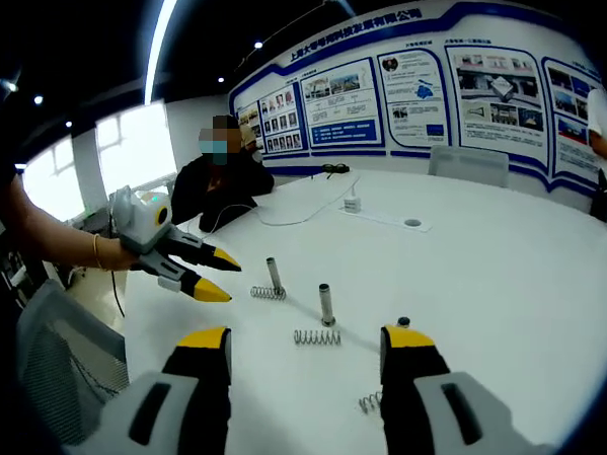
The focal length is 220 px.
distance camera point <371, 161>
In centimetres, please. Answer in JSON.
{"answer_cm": 232.7}
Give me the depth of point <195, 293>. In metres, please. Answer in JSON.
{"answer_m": 0.215}
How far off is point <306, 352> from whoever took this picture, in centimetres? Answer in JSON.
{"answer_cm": 20.4}
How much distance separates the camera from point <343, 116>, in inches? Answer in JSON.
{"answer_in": 91.9}
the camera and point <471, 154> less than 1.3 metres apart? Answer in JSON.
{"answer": true}
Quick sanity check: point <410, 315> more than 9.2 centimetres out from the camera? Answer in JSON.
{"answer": true}
